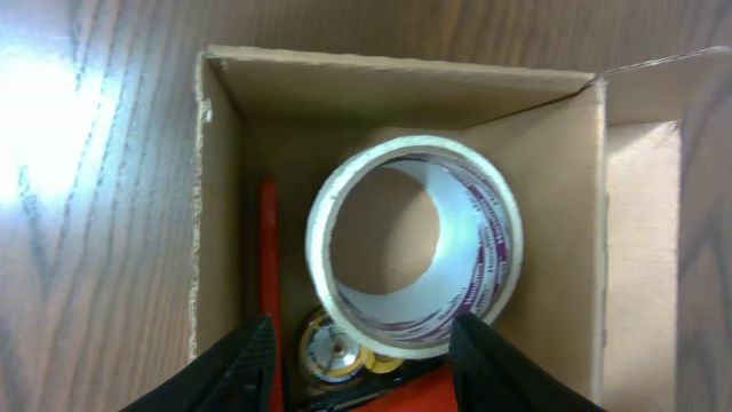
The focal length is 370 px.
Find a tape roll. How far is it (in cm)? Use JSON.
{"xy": [397, 322], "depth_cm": 18.3}
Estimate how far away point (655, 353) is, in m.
0.24
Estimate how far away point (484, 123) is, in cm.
20.2
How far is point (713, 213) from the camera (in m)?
0.28
